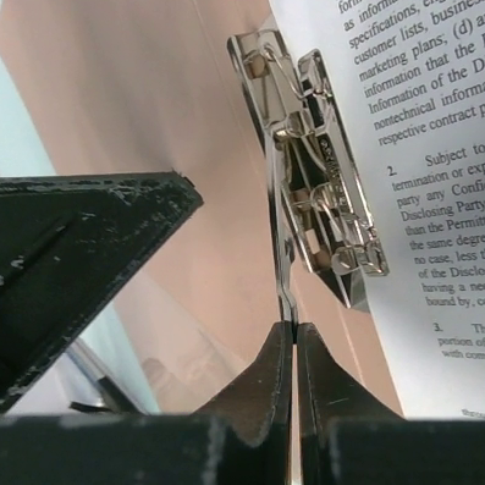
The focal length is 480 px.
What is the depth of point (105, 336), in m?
0.431
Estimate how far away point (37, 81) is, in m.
0.316
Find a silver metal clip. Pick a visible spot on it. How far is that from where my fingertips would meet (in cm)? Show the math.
Where the fingertips would meet: at (300, 324), depth ≈ 14.9 cm
Silver metal clip: at (291, 104), depth ≈ 14.8 cm
Forward = object depth − fingertip depth = 14.8 − 14.9 = -0.1 cm
Right of the fingertips ≈ -0.3 cm
Down from the fingertips ≈ -6.7 cm
Distance = √(forward² + right² + down²) = √((-0.1)² + (-0.3)² + (-6.7)²) = 6.7 cm
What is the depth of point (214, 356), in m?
0.278
